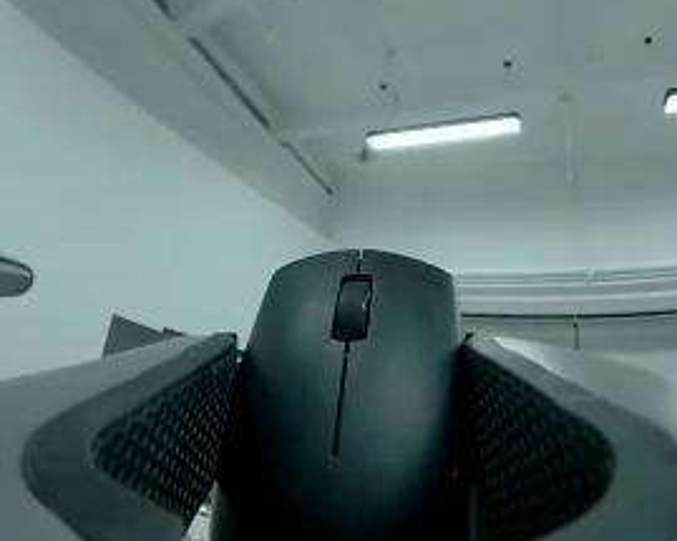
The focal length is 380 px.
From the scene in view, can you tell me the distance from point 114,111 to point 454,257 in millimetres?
3428

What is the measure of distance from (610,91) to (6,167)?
4.202 metres

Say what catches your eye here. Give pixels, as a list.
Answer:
- black mouse [343, 534]

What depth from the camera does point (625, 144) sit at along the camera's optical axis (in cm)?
312.1

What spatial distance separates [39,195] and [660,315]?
205.78 inches

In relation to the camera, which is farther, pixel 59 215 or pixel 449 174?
pixel 449 174

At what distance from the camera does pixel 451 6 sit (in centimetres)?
216.4

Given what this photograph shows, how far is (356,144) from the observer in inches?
160.02

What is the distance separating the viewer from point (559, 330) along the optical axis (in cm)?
377.5

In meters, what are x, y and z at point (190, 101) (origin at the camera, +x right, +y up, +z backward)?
(-1.283, 1.360, -2.863)

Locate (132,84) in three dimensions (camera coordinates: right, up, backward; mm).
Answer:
(-1558, 1280, -2365)

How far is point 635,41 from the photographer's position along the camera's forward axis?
2.030m

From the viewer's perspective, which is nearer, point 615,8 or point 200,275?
point 615,8

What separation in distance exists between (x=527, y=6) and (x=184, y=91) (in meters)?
2.797

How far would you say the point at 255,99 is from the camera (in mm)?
3515

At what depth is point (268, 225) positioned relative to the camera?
3.817 metres

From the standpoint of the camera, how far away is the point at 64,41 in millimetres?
1857

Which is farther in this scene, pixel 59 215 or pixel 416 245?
pixel 416 245
